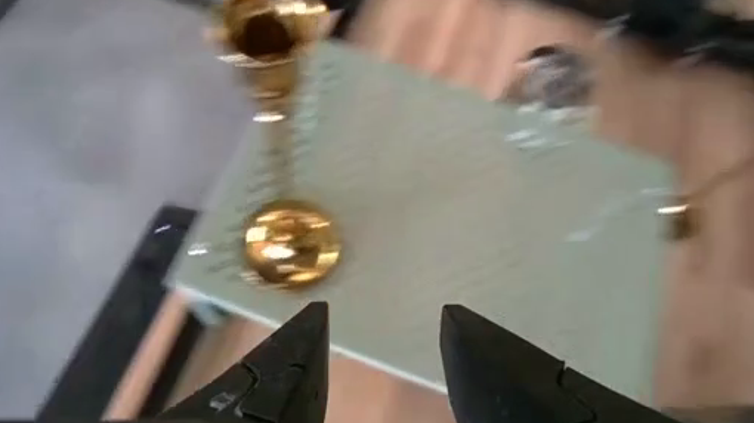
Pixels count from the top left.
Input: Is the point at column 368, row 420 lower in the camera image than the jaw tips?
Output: Yes.
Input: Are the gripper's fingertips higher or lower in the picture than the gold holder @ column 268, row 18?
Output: In the picture, the gripper's fingertips appear lower than the gold holder @ column 268, row 18.
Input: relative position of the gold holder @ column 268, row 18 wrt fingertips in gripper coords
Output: Roughly 3.4 centimetres to the left, 7.3 centimetres up and 6.7 centimetres forward.
